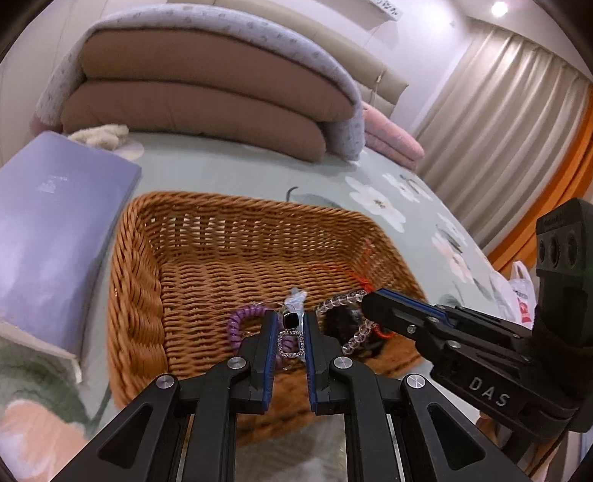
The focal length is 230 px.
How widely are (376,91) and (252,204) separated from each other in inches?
73.83

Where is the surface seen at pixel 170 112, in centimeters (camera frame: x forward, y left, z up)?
(34.3, 23.0, 24.3)

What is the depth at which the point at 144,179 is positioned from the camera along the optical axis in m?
0.265

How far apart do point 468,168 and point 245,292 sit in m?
2.065

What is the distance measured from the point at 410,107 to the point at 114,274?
2.521m

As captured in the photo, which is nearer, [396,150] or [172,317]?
[172,317]

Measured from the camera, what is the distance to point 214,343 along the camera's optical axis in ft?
0.521

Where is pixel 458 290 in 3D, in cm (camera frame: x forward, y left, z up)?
(45.9, -39.2, -11.4)

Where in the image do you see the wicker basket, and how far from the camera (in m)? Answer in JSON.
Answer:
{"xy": [137, 300], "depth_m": 0.120}

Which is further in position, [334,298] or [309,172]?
[309,172]

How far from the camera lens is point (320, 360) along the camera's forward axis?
77mm

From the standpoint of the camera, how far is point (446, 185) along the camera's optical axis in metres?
1.702

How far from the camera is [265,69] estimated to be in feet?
1.233

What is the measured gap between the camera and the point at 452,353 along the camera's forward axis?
7.4 centimetres

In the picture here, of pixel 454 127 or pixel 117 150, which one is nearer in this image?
pixel 117 150

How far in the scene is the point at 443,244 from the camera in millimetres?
641

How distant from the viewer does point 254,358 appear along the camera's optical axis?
0.260 feet

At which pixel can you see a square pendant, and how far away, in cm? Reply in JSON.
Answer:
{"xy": [290, 339], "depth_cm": 16.7}

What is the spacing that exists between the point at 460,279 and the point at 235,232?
600mm
